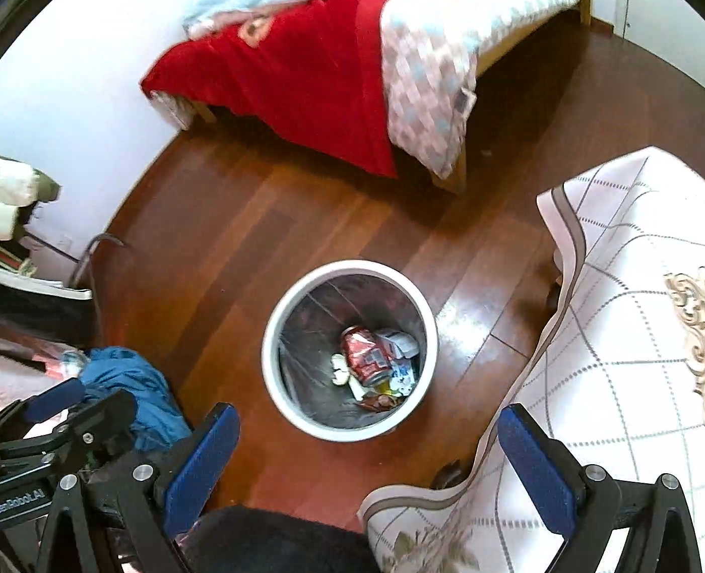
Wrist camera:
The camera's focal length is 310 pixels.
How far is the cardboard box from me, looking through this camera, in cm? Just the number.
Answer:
no cardboard box visible
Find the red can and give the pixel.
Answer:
(366, 360)
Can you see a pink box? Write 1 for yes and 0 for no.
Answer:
0
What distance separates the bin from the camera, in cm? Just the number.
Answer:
43.1
